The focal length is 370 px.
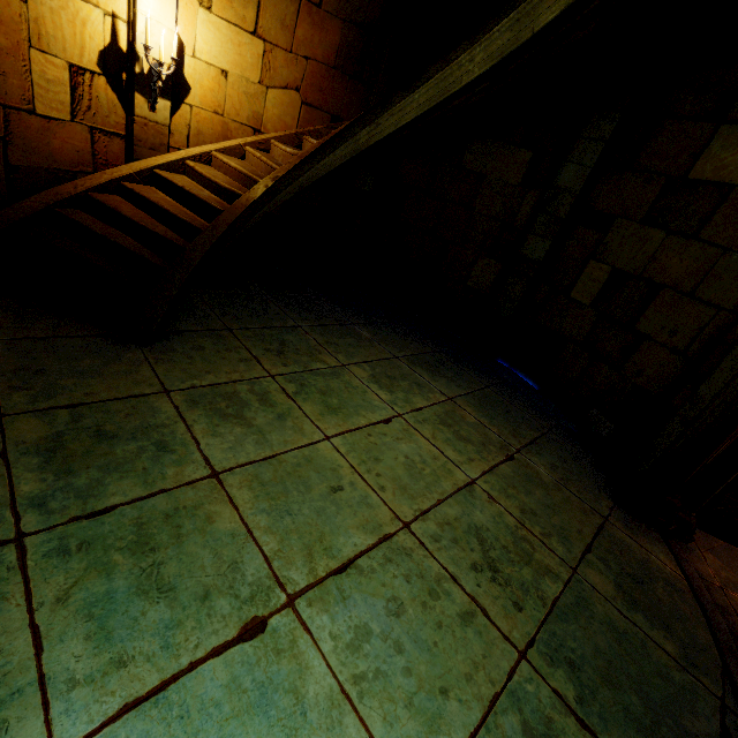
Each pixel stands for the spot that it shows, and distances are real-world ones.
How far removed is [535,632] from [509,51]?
18.1 ft

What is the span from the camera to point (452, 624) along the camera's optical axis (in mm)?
2480

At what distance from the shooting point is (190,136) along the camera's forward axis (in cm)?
583

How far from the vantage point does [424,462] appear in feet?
12.6

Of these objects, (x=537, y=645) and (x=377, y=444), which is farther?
(x=377, y=444)

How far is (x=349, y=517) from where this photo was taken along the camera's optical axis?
2.95 metres

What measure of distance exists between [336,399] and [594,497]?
323 centimetres

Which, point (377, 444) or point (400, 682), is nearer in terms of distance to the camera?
point (400, 682)

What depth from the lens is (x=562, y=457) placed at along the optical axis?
4.87 m

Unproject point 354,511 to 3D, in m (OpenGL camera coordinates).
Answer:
(-0.12, -1.16, -3.02)

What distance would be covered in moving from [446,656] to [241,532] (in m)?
1.54

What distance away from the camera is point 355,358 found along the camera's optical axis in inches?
212

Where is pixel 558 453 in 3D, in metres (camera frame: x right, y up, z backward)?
(2.53, -1.13, -4.92)

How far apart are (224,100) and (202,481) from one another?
602 cm

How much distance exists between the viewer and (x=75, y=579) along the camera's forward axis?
201 cm

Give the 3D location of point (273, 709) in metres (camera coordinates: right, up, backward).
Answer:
(-0.47, -1.68, -1.82)

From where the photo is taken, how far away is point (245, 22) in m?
5.46

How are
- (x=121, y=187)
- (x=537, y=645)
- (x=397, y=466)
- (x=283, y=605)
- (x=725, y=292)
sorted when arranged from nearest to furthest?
(x=283, y=605), (x=537, y=645), (x=397, y=466), (x=725, y=292), (x=121, y=187)

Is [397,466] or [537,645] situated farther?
[397,466]

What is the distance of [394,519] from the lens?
121 inches

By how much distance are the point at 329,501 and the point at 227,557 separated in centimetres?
88

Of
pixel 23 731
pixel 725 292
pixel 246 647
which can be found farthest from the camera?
pixel 725 292

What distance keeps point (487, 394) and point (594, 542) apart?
8.28ft
